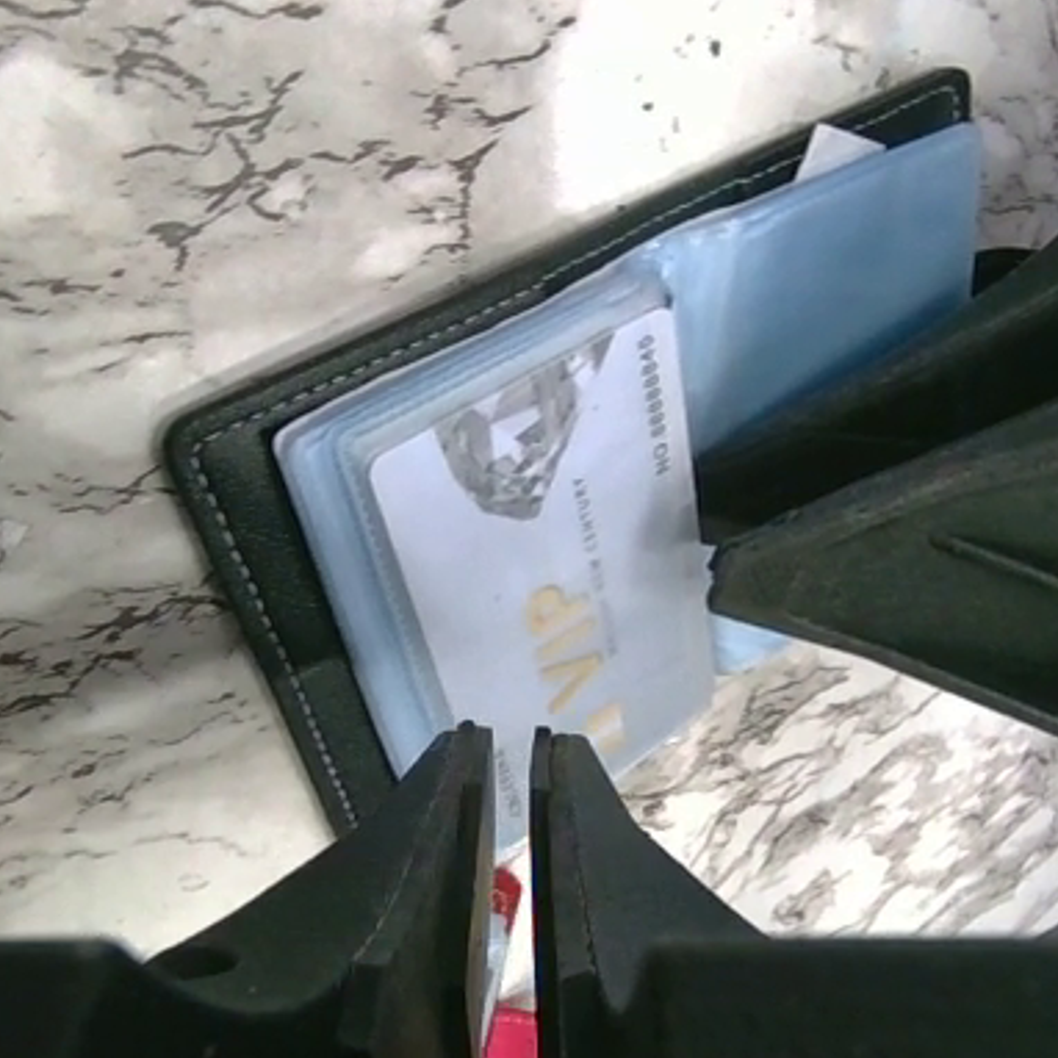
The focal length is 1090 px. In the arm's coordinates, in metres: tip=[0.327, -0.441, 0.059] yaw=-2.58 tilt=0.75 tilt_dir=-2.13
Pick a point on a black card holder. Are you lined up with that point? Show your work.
Black card holder: at (217, 444)
Spot straight below the gripper: (407, 668)
Gap right in the picture ≈ -0.020 m
Gap up in the picture ≈ 0.040 m
Picture right, in the arm's axes = (cos(yaw), sin(yaw)) = (cos(-2.58), sin(-2.58)) = (-0.846, -0.533)
Picture up, in the arm's axes = (-sin(yaw), cos(yaw)) = (0.533, -0.846)
Move = gap right × picture right + gap up × picture up = -0.020 × (-0.846, -0.533) + 0.040 × (0.533, -0.846) = (0.038, -0.023) m
New position = tip + move = (0.327, -0.441) + (0.038, -0.023) = (0.365, -0.464) m
Length of the move = √(0.038² + (-0.023)²) = 0.044 m
Lined up (within 0.02 m)? 0.044 ≥ 0.02, so no
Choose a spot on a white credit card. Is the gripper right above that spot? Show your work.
White credit card: at (538, 513)
Spot straight below the gripper: (407, 668)
Gap right in the picture ≈ 0.025 m
Gap up in the picture ≈ 0.019 m
Picture right, in the arm's axes = (cos(yaw), sin(yaw)) = (cos(-2.58), sin(-2.58)) = (-0.846, -0.533)
Picture up, in the arm's axes = (-sin(yaw), cos(yaw)) = (0.533, -0.846)
Move = gap right × picture right + gap up × picture up = 0.025 × (-0.846, -0.533) + 0.019 × (0.533, -0.846) = (-0.011, -0.029) m
New position = tip + move = (0.327, -0.441) + (-0.011, -0.029) = (0.316, -0.470) m
Length of the move = √((-0.011)² + (-0.029)²) = 0.031 m
Lined up (within 0.02 m)? 0.031 ≥ 0.02, so no
